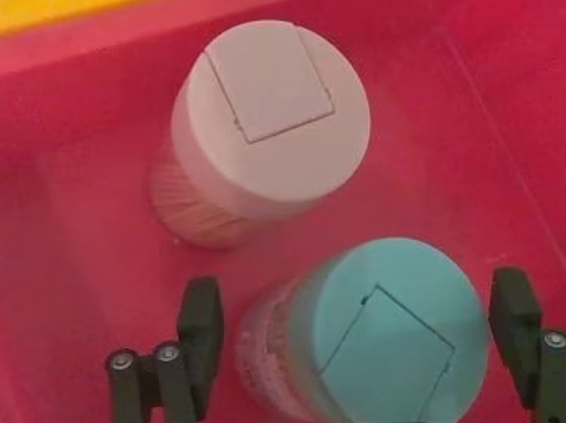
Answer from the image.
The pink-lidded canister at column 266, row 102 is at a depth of 0.16 metres.
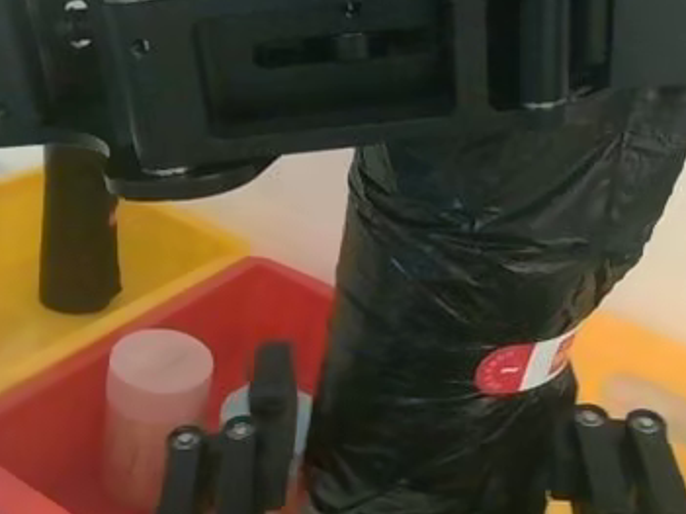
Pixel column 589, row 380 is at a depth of 0.46 metres.
